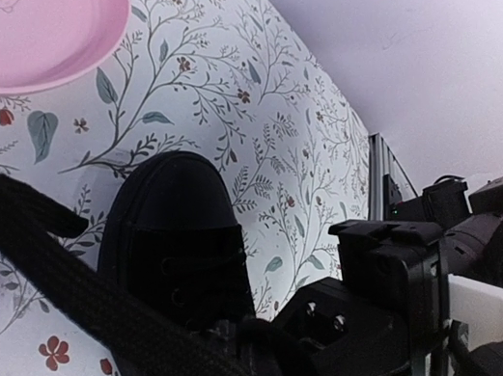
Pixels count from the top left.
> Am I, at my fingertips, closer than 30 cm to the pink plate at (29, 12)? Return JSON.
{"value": true}
